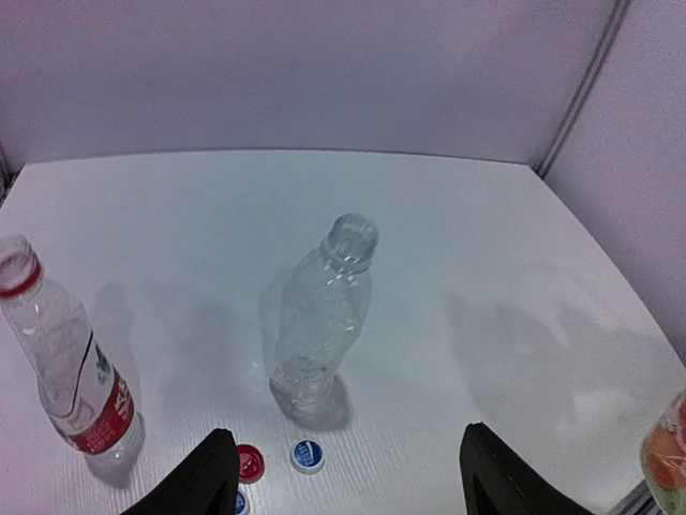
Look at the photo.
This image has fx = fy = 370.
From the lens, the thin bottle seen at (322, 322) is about 0.240 metres away.
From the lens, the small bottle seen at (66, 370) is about 0.175 metres away.
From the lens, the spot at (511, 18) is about 0.506 metres away.
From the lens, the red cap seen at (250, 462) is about 0.277 metres away.
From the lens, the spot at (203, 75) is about 0.483 metres away.
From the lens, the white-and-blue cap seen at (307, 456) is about 0.287 metres away.
